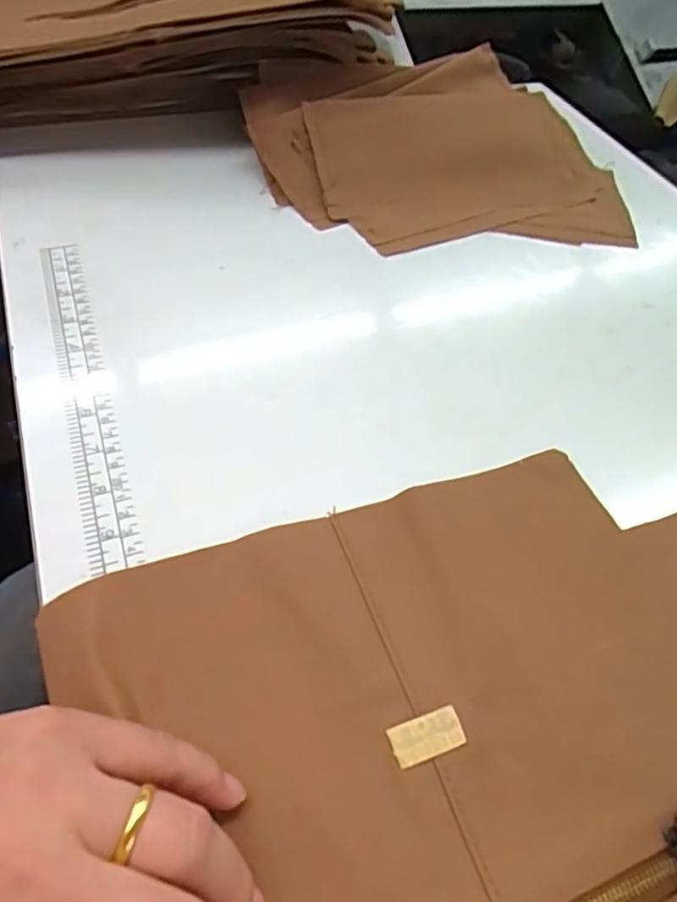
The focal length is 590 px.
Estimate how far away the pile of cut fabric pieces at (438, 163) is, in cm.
47.5
